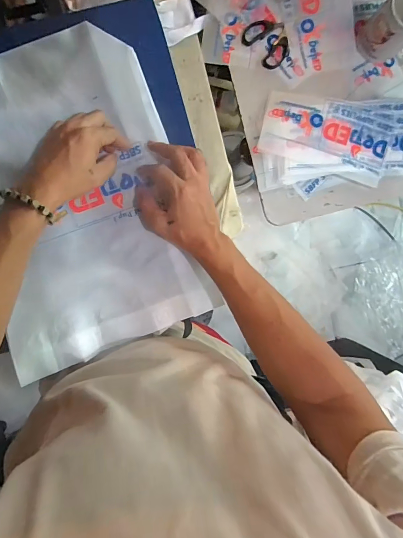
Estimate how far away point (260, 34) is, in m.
0.594
